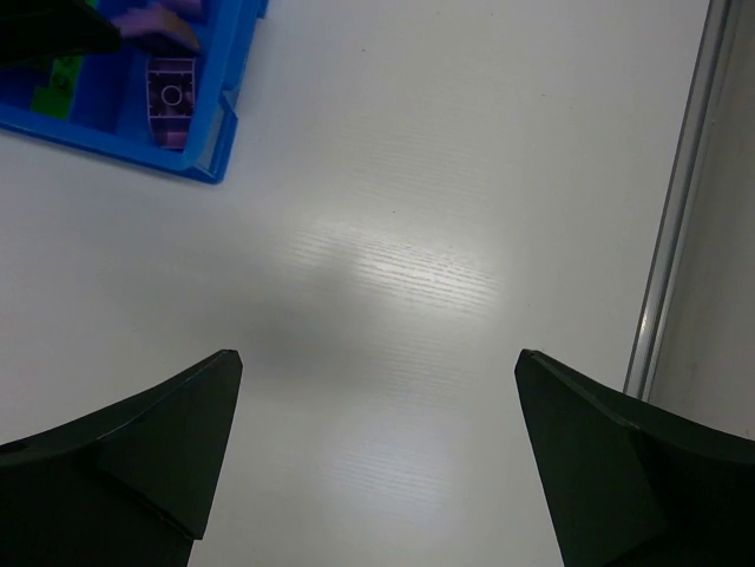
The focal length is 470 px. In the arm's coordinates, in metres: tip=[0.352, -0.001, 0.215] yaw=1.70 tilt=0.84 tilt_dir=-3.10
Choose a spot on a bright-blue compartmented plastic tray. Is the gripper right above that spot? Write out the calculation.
Bright-blue compartmented plastic tray: pixel (113, 106)
Going straight down, the gripper lands at: (354, 312)
Error right in the image ≈ -0.177 m
Error up in the image ≈ 0.155 m
Image right, in the arm's axes = (cos(yaw), sin(yaw)) = (cos(1.70), sin(1.70)) = (-0.129, 0.992)
Image up, in the arm's axes = (-sin(yaw), cos(yaw)) = (-0.992, -0.129)
Move = error right * image right + error up * image up = -0.177 * (-0.129, 0.992) + 0.155 * (-0.992, -0.129) = (-0.131, -0.196) m
Goal = tip + move = (0.352, -0.001) + (-0.131, -0.196) = (0.221, -0.197) m
Length of the move = sqrt((-0.131)^2 + (-0.196)^2) = 0.236 m
Lined up (within 0.02 m)? 0.236 >= 0.02, so no
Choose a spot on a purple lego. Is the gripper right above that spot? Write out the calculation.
Purple lego: pixel (171, 99)
Going straight down, the gripper lands at: (354, 312)
Error right in the image ≈ -0.125 m
Error up in the image ≈ 0.150 m
Image right, in the arm's axes = (cos(yaw), sin(yaw)) = (cos(1.70), sin(1.70)) = (-0.129, 0.992)
Image up, in the arm's axes = (-sin(yaw), cos(yaw)) = (-0.992, -0.129)
Move = error right * image right + error up * image up = -0.125 * (-0.129, 0.992) + 0.150 * (-0.992, -0.129) = (-0.133, -0.143) m
Goal = tip + move = (0.352, -0.001) + (-0.133, -0.143) = (0.219, -0.144) m
Length of the move = sqrt((-0.133)^2 + (-0.143)^2) = 0.195 m
Lined up (within 0.02 m)? 0.195 >= 0.02, so no
